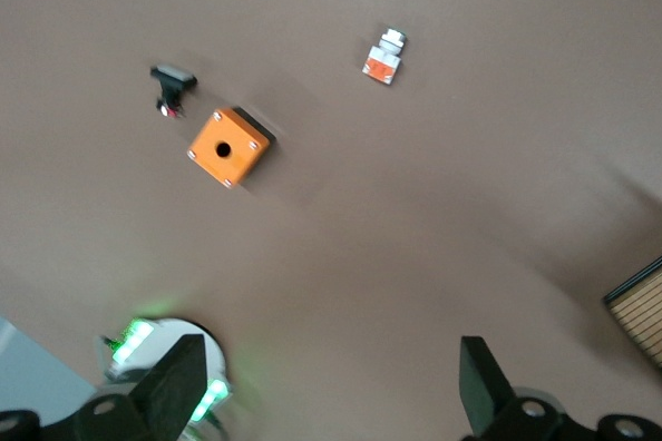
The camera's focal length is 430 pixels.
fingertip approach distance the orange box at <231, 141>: 39.6 centimetres.
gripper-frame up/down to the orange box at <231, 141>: 9.9 centimetres up.
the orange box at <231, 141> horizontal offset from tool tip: 15.5 centimetres left.
